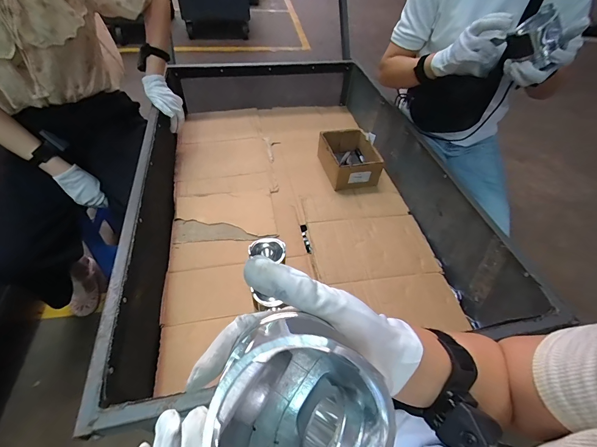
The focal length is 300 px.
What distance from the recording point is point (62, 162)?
84.2cm

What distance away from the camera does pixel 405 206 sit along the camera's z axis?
961 mm

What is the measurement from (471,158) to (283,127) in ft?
2.278

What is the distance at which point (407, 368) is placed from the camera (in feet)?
0.710

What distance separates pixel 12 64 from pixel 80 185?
0.316 meters

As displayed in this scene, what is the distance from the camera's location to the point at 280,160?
1.060 m

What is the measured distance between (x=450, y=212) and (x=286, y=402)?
67.9cm

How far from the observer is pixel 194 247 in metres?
0.778

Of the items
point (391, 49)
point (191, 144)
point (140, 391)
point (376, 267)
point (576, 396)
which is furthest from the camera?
point (191, 144)

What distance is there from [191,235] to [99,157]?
0.381 metres

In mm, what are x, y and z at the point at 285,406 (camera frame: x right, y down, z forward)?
(-8, 114, 186)

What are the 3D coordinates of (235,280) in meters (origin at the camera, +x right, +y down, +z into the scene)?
(-0.152, 0.137, 0.723)

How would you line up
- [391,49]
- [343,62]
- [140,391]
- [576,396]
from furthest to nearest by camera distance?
[343,62] > [391,49] > [140,391] > [576,396]

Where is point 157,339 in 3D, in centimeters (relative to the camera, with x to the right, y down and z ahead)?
(-28.9, 24.0, 61.8)

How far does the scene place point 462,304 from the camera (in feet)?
2.435

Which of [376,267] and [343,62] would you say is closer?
[376,267]

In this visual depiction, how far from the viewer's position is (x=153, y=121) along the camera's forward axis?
2.696ft

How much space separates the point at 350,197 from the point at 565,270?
1.644 m

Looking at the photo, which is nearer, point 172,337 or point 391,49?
point 172,337

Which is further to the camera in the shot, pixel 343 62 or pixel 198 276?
pixel 343 62

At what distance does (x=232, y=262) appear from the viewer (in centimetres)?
74.7

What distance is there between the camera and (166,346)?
23.95 inches

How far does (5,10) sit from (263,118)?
752mm
